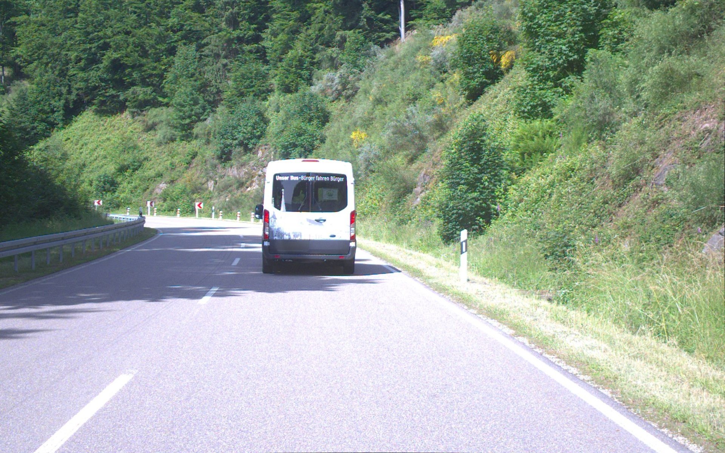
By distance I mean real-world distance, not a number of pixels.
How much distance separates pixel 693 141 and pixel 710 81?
288cm

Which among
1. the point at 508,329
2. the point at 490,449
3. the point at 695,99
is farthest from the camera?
the point at 695,99

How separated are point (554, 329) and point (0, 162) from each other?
1605 inches

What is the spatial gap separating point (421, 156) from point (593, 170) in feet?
111

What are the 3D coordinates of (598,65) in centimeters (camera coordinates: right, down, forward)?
(735, -477, 3985)

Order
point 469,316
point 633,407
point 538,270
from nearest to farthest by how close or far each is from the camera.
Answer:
point 633,407 → point 469,316 → point 538,270

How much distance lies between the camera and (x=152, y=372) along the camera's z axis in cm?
1172

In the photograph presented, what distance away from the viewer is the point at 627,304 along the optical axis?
19.3 metres

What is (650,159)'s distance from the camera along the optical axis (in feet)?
93.3

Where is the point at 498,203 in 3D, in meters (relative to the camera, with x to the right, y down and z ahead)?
(4.18, -0.55, 39.15)

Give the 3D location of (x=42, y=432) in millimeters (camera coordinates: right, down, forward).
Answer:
(-2125, 1400, 8668)

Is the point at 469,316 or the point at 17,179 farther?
the point at 17,179

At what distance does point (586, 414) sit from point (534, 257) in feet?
64.1

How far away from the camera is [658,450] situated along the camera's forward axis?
820 cm

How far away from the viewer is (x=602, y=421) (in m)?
9.30

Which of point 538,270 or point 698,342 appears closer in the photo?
point 698,342

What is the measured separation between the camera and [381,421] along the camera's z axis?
9.22 m

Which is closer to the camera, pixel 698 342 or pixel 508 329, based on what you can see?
pixel 698 342

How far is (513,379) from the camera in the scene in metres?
11.4

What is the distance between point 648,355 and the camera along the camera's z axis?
12509 millimetres

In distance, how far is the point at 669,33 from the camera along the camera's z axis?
36202 mm

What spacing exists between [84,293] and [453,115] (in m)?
44.2

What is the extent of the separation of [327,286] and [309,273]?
12.3ft
